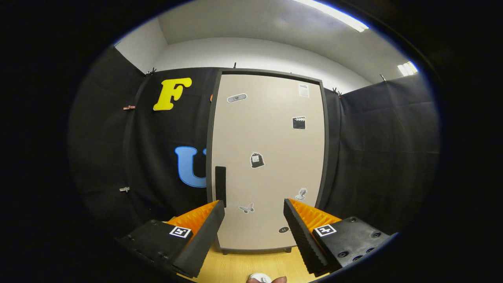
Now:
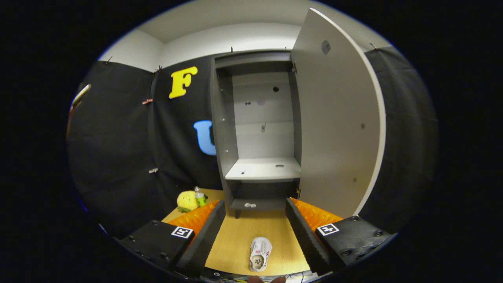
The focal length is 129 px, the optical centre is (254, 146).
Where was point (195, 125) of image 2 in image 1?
[177, 149]
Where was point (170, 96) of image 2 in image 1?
[155, 107]
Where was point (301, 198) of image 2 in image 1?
hidden
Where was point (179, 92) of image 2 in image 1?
[165, 105]
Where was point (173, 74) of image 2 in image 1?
[164, 82]
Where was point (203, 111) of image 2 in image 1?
[189, 134]
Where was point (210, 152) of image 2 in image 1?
[192, 183]
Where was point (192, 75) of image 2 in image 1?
[185, 88]
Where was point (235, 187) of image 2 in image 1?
hidden
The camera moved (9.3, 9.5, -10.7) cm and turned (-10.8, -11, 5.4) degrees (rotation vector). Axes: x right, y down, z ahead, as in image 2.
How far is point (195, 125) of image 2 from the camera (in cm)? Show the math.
Match in image 1: (177, 149)
Lens distortion: too large to triangulate
Estimated depth ~ 93.4 cm
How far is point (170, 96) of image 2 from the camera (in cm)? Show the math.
Match in image 1: (155, 107)
Lens distortion: too large to triangulate
Estimated depth ~ 87.4 cm
